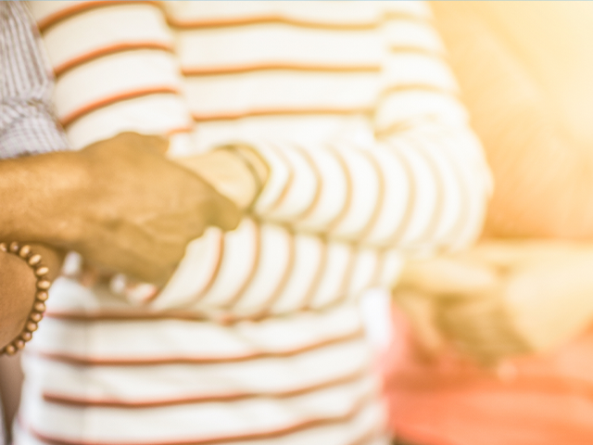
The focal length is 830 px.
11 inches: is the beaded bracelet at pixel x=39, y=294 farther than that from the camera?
Yes.

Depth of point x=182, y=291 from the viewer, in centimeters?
54.7 centimeters.

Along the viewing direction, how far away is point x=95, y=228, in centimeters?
50.3 centimeters.

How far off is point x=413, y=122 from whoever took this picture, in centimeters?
63.0 centimeters.

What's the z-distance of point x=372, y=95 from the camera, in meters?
0.634 meters.

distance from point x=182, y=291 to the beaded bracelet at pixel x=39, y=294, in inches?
4.0 inches.

